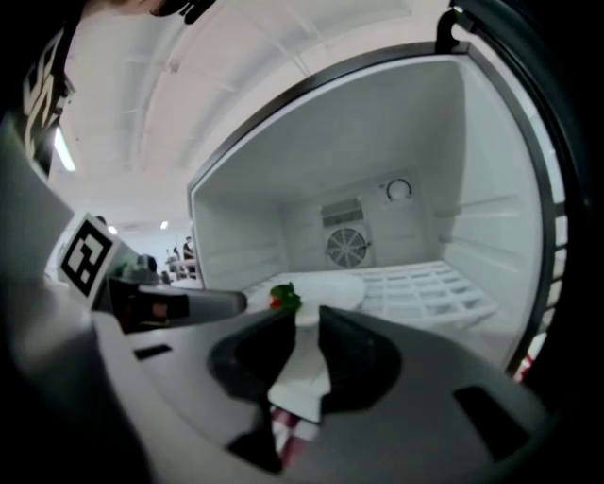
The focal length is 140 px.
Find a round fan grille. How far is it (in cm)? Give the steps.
Position in the image: (346, 246)
Edge pixels: (332, 233), (360, 261)
Size in the image = √((360 - 332)² + (261 - 233)²) = 40 px
Actual size ≈ 8.1 cm
Distance = focal length · actual size / size in the image = 140 · 8.1 / 40 = 28.4 cm
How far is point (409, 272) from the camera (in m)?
0.186
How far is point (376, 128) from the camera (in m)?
0.118
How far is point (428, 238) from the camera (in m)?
0.207
